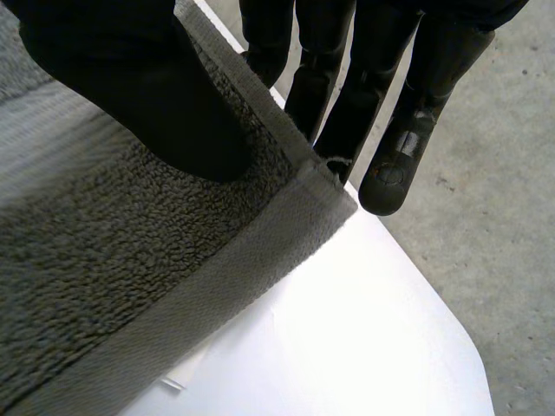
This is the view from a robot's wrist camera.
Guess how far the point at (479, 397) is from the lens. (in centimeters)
The distance between the camera and the point at (479, 397) comes out to 39.3 cm.
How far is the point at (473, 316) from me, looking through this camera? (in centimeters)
As far as I can tell, the point at (473, 316) is 50.8 cm from the camera.
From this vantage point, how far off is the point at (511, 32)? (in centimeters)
From the lens, the point at (511, 32) is about 42.1 cm away.
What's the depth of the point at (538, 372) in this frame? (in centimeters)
The distance between the camera and the point at (538, 372) comes out to 48.9 cm.
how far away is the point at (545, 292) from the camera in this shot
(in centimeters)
The camera is separated from the point at (545, 292) by 46.5 cm.
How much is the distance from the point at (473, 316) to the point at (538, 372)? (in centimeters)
A string stretched from the point at (473, 316) to the point at (538, 372) would measure 11.2 cm.
